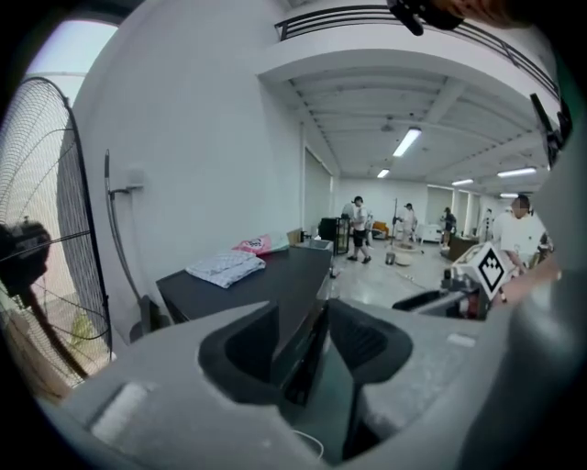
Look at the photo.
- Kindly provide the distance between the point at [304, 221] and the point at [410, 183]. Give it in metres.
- 4.74 metres
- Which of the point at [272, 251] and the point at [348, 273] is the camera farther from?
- the point at [348, 273]
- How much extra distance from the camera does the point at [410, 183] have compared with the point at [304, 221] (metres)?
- 1.48 metres
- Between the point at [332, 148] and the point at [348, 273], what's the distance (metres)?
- 3.11 metres
